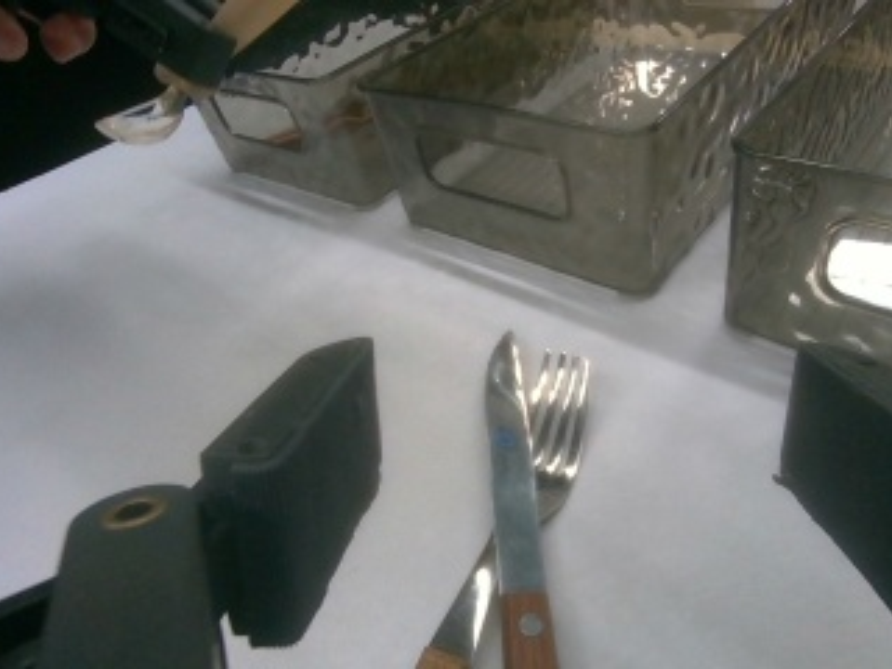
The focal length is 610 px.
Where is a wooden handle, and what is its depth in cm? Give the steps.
Position in the image: (528, 634)
Edge pixels: (503, 629), (553, 629)
Apparent span = 553 - 503 = 50 px
Physical span: about 1.3 cm
Distance from the camera = focal length * physical span / apparent span = 610 * 1.3 / 50 = 15.9 cm
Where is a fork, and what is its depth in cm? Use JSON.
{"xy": [558, 397], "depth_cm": 22.9}
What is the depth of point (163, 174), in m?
0.428
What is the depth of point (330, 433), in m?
0.076
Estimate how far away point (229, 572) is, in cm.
6.4
